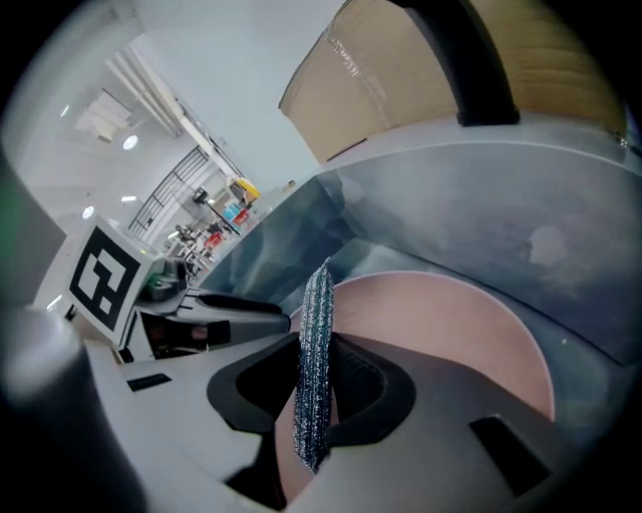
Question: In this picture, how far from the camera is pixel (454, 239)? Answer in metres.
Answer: 0.103 metres.

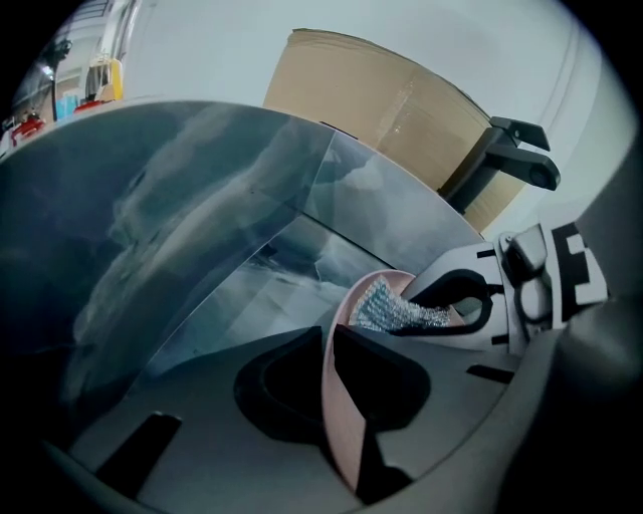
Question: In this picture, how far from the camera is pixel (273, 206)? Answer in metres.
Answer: 0.129 metres.

